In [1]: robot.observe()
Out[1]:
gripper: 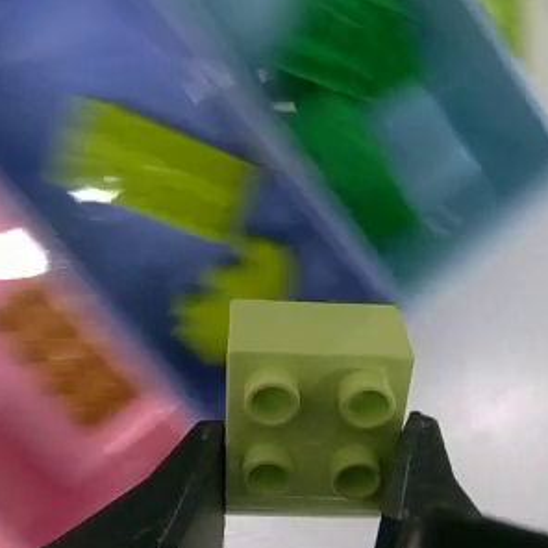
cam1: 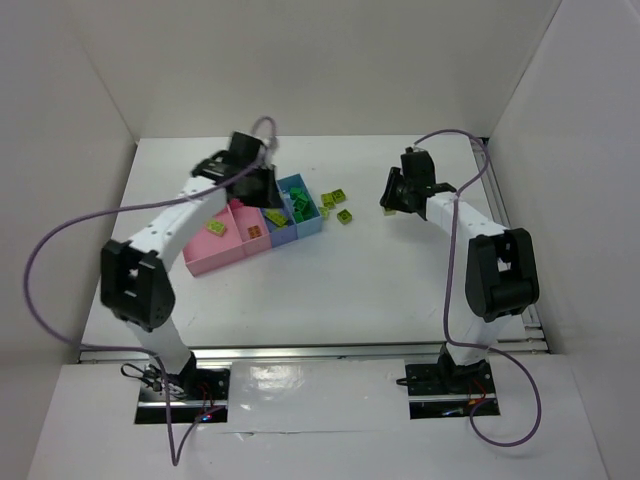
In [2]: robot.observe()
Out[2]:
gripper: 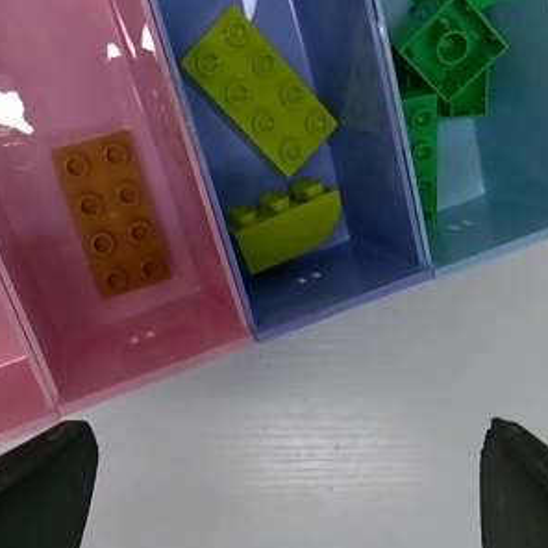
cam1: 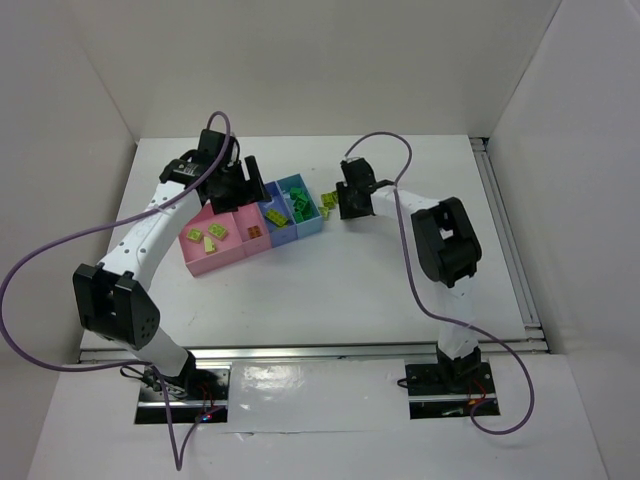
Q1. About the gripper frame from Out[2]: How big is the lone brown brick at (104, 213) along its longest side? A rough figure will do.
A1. 63 millimetres

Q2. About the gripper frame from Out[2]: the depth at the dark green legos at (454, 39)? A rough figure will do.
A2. 288 millimetres

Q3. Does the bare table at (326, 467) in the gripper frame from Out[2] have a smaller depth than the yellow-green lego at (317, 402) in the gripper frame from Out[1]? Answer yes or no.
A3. No

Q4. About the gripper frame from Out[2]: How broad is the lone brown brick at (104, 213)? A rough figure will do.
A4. 32 millimetres

